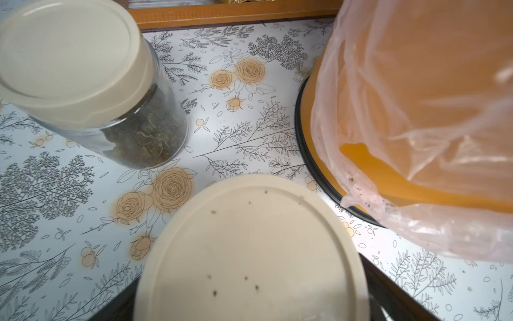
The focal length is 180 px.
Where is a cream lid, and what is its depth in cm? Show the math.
Position in the image: (257, 229)
Edge pixels: (151, 247), (354, 247)
Apparent span = 354 - 151 = 203 px
Physical span ~ 7.7 cm
Distance = focal length * physical span / apparent span = 180 * 7.7 / 203 = 6.8 cm
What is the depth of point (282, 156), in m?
0.214
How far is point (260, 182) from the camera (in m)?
0.074
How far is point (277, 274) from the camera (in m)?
0.067
